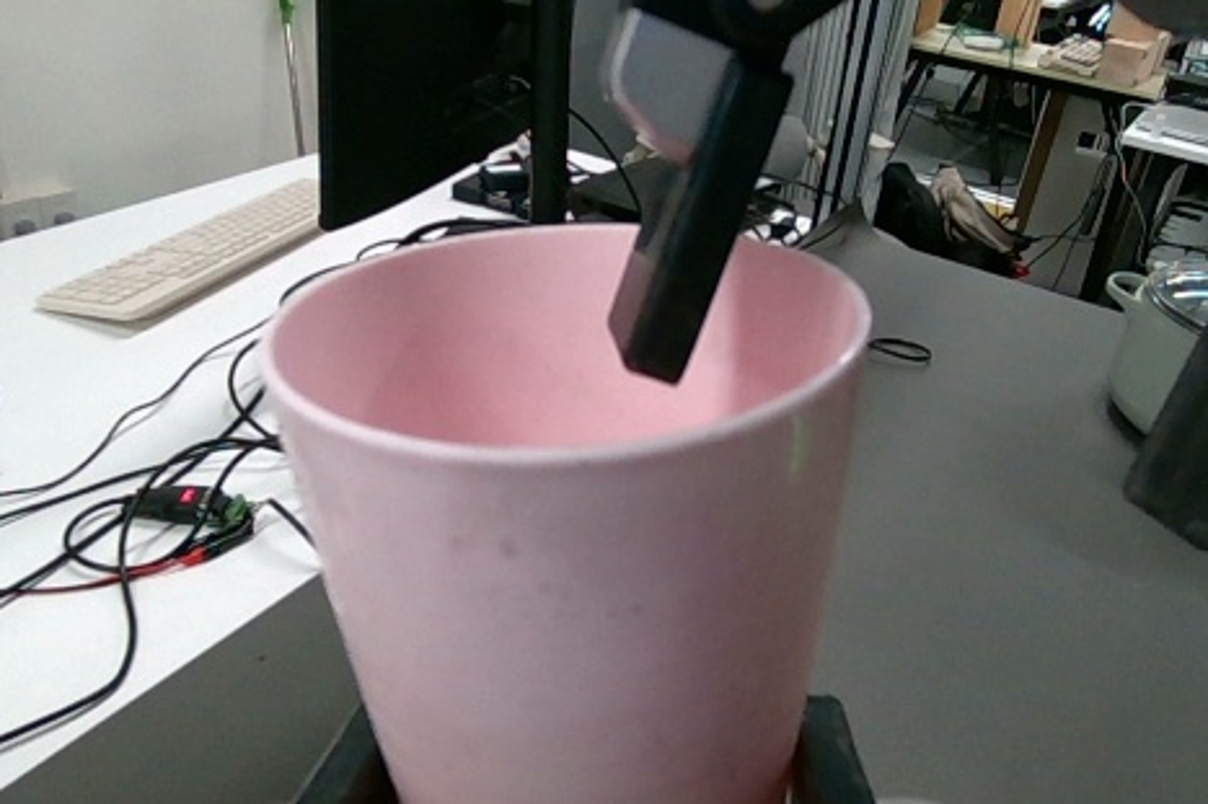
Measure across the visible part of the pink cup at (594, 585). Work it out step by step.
True span ~ 5.7 cm
Edge pixels: (318, 542), (819, 620)
Span in pixels = sqrt((819 - 318)**2 + (620 - 542)**2) = 507 px
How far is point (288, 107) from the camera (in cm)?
263.7
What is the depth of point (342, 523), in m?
0.098
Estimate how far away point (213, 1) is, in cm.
236.7
